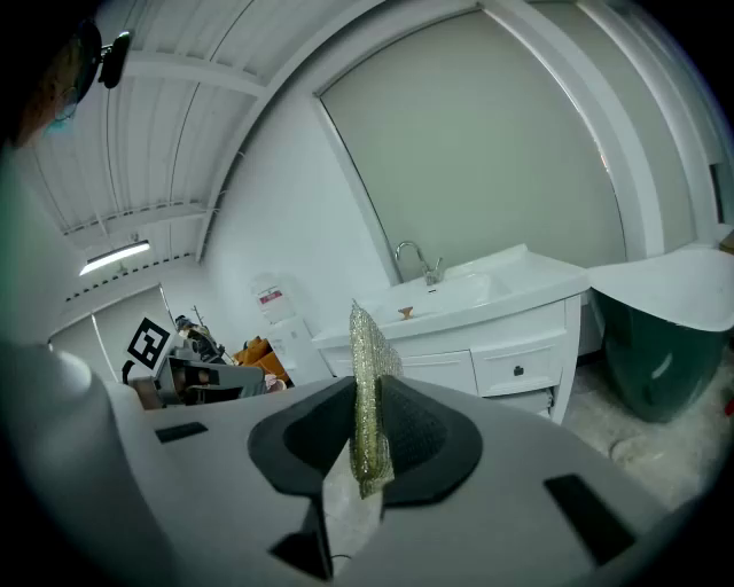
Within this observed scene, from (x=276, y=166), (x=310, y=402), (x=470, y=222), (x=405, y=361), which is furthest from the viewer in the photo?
(x=276, y=166)

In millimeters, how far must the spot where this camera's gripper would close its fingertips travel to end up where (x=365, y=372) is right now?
5

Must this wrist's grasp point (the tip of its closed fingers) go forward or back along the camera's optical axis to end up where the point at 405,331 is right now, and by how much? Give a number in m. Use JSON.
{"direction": "forward", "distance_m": 0.445}

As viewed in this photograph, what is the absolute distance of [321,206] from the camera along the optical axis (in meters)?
1.147

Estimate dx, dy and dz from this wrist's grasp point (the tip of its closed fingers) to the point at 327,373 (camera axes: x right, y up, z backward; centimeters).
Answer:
(-42.5, -79.7, -159.7)

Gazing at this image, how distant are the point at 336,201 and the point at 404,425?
1.235 metres

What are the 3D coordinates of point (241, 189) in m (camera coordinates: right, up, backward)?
(-1.495, 1.214, -1.591)

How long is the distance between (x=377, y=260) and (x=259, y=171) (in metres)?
1.559

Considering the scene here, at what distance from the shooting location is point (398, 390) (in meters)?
0.086

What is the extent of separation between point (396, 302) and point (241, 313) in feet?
9.331

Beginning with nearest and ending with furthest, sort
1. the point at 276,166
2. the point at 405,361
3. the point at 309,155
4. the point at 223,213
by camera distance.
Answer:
the point at 405,361, the point at 309,155, the point at 276,166, the point at 223,213

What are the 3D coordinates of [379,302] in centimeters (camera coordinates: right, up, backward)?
(6.7, -5.9, -107.8)

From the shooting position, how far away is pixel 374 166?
1.022 metres

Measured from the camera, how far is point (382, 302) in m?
1.044

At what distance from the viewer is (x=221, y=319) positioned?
10.339ft

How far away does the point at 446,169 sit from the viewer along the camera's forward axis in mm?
835

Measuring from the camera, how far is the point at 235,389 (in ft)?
0.670

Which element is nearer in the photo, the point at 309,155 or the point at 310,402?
the point at 310,402

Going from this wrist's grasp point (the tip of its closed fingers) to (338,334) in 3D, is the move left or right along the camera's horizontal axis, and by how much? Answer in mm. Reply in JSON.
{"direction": "left", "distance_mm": 120}

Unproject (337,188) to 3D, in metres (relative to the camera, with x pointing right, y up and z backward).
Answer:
(-0.204, 0.693, -1.042)

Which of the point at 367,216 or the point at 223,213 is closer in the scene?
the point at 367,216

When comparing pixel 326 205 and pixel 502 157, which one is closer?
pixel 502 157

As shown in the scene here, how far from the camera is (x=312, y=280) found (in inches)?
56.23

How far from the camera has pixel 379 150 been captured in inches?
38.19

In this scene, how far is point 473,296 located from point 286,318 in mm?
1558

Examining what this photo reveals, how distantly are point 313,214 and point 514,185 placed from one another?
1319mm

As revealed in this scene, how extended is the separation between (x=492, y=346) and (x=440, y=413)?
0.522 meters
